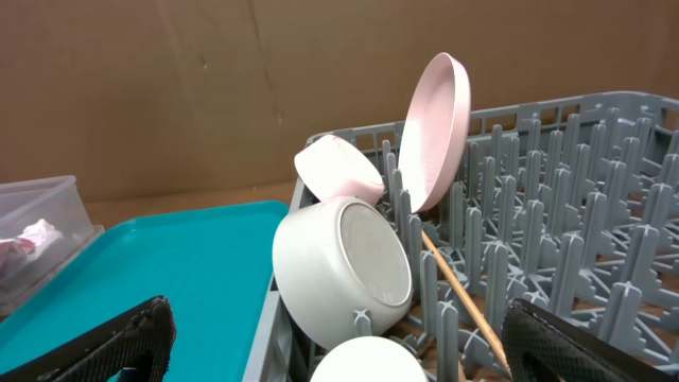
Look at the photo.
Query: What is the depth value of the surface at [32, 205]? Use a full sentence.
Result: In camera coordinates, the surface at [32, 205] has a depth of 44 centimeters.
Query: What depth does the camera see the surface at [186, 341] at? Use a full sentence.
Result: In camera coordinates, the surface at [186, 341] has a depth of 33 centimeters.
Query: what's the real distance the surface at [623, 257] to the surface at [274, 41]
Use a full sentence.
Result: The real-world distance between the surface at [623, 257] and the surface at [274, 41] is approximately 52 centimeters.
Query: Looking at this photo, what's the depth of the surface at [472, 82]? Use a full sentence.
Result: The surface at [472, 82] sits 54 centimeters from the camera.
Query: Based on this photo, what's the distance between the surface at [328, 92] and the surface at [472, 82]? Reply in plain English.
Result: Straight-line distance, the surface at [328, 92] to the surface at [472, 82]: 23 centimeters.
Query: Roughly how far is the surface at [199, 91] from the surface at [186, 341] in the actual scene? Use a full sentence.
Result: The segment joining the surface at [199, 91] and the surface at [186, 341] has a length of 41 centimeters.
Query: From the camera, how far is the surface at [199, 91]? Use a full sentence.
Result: The surface at [199, 91] has a depth from the camera of 58 centimeters.
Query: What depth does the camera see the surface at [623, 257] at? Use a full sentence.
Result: The depth of the surface at [623, 257] is 32 centimeters.
